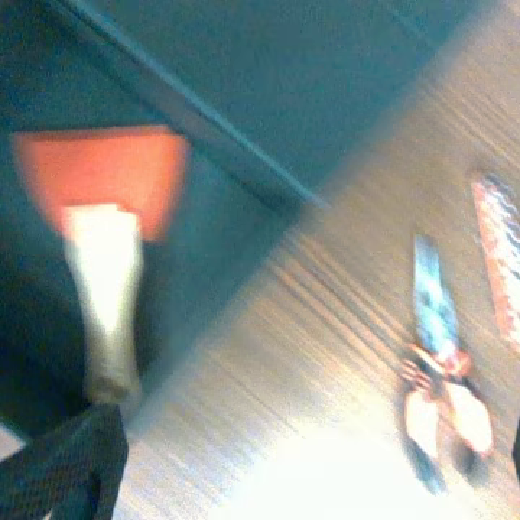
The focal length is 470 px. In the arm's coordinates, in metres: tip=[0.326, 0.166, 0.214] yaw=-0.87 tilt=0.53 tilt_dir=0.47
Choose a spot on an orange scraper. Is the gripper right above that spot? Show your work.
Orange scraper: pixel (103, 174)
Spot straight below the gripper: (275, 338)
Error right in the picture ≈ -0.114 m
Error up in the picture ≈ 0.107 m
Picture right, in the arm's axes = (cos(yaw), sin(yaw)) = (cos(-0.87), sin(-0.87)) = (0.645, -0.764)
Picture up, in the arm's axes = (-sin(yaw), cos(yaw)) = (0.764, 0.645)
Move = error right × picture right + error up × picture up = -0.114 × (0.645, -0.764) + 0.107 × (0.764, 0.645) = (0.008, 0.156) m
Goal = tip + move = (0.326, 0.166) + (0.008, 0.156) = (0.334, 0.322) m
Length of the move = √(0.008² + 0.156²) = 0.156 m
Lined up (within 0.02 m)? 0.156 ≥ 0.02, so no
